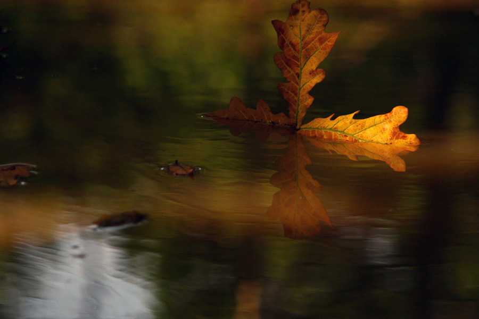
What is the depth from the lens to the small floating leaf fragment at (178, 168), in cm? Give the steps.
Edge pixels: (160, 169), (201, 168)
True span across the view ≈ 3.2 cm
Apparent span = √((201 − 160)² + (169 − 168)²) = 41 px
Focal length ≈ 6020 px
Distance from the camera = focal length × true span ÷ apparent span = 6020 × 3.2 ÷ 41 = 469.9 cm
